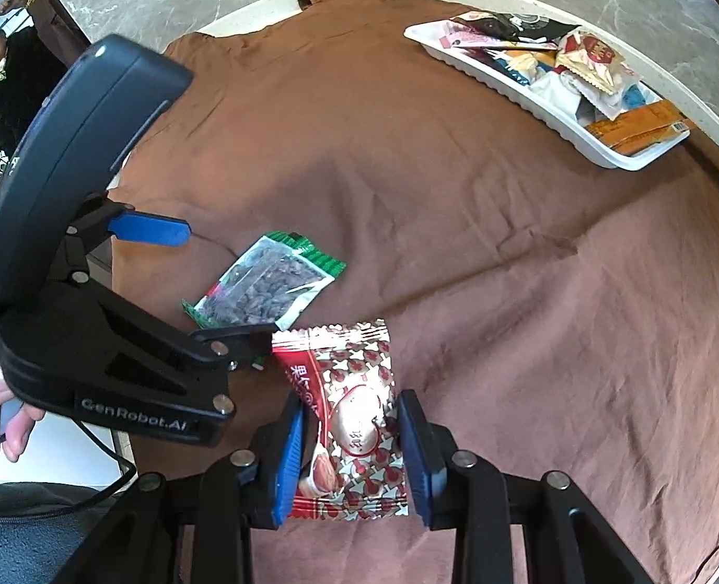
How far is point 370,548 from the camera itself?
0.402 feet

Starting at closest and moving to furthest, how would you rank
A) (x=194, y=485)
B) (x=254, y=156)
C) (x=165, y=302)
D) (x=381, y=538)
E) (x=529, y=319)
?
(x=194, y=485) → (x=381, y=538) → (x=529, y=319) → (x=165, y=302) → (x=254, y=156)

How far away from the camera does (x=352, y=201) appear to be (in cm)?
20.9

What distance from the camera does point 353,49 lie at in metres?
0.315

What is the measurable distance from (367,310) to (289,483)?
0.109 metres

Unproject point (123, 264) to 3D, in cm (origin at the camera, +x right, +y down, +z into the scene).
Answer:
(-20.2, -2.8, 22.2)

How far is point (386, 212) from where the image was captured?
0.203 metres

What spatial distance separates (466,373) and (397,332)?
0.134ft

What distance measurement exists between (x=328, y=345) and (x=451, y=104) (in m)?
0.235

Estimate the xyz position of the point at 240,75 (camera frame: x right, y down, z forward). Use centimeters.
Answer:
(-15.5, -29.4, 33.9)

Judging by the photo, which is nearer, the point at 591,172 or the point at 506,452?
the point at 506,452

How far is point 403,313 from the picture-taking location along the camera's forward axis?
0.166 meters

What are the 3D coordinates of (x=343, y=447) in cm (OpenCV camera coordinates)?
(-0.5, 5.3, 10.0)

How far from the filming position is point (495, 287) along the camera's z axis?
16.5cm

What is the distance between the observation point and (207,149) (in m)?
0.266

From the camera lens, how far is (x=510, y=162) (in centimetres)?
20.0

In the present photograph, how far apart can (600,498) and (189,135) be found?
0.459m

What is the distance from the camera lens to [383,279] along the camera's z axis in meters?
0.179

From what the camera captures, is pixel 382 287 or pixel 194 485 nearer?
pixel 194 485

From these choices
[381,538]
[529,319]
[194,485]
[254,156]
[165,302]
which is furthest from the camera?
[254,156]

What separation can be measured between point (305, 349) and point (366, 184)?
0.461 ft

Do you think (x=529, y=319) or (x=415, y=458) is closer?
(x=415, y=458)

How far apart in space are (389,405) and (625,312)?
0.155 metres
